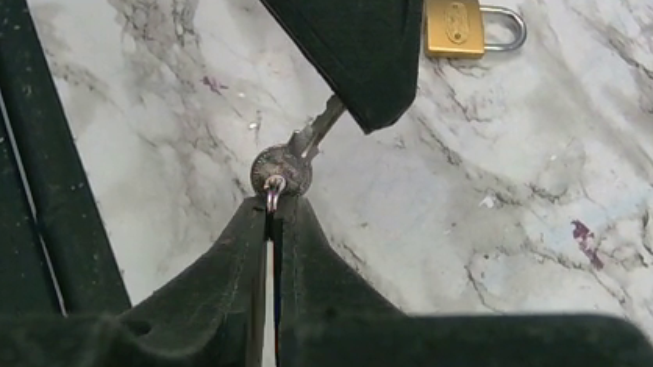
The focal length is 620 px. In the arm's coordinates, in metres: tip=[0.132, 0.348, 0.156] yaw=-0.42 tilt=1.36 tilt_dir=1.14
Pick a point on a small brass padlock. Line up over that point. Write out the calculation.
Small brass padlock: at (453, 19)
Spot straight below the gripper: (278, 325)
Error right in the picture ~ 0.094 m
Error up in the picture ~ 0.158 m
Picture right, in the arm's axes = (cos(yaw), sin(yaw)) = (cos(-0.42), sin(-0.42)) = (0.913, -0.408)
Picture up, in the arm's axes = (-sin(yaw), cos(yaw)) = (0.408, 0.913)
Move = error right * picture right + error up * picture up = 0.094 * (0.913, -0.408) + 0.158 * (0.408, 0.913) = (0.150, 0.106) m
Goal = tip + move = (0.132, 0.348) + (0.150, 0.106) = (0.282, 0.454) m
Length of the move = sqrt(0.150**2 + 0.106**2) = 0.184 m
Lined up before the move (within 0.02 m)? 0.184 >= 0.02, so no
